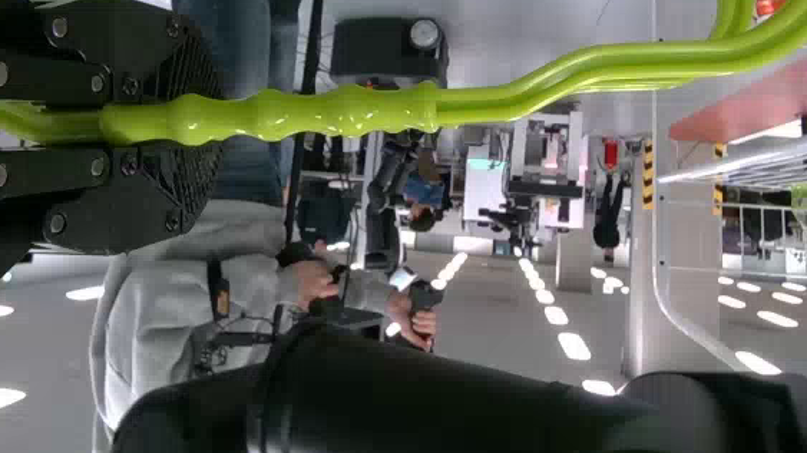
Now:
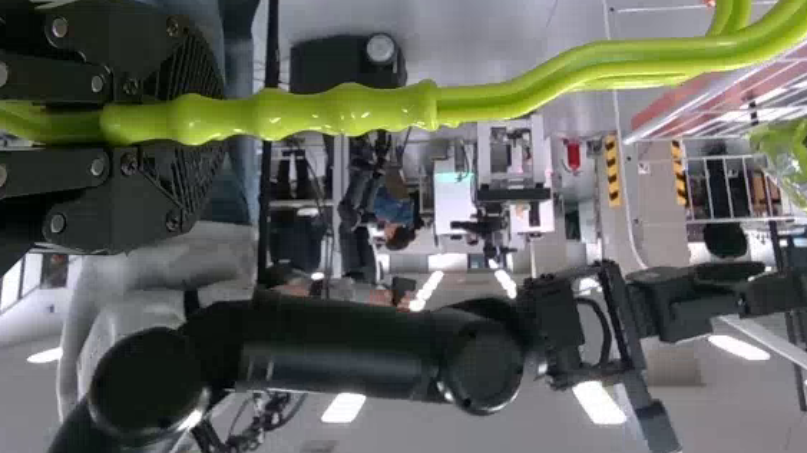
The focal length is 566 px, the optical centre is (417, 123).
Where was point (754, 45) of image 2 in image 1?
moved
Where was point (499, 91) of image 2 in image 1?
moved
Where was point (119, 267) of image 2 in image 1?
hidden
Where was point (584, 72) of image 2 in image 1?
moved
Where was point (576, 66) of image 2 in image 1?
moved
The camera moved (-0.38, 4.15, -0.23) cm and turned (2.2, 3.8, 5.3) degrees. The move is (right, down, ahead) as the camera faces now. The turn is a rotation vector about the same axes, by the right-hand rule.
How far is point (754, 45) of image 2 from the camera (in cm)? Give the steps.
Match in image 1: it moved, so can't triangulate
Estimated depth: about 17.4 cm
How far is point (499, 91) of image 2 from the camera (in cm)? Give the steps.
Match in image 1: it moved, so can't triangulate
Estimated depth: about 18.6 cm
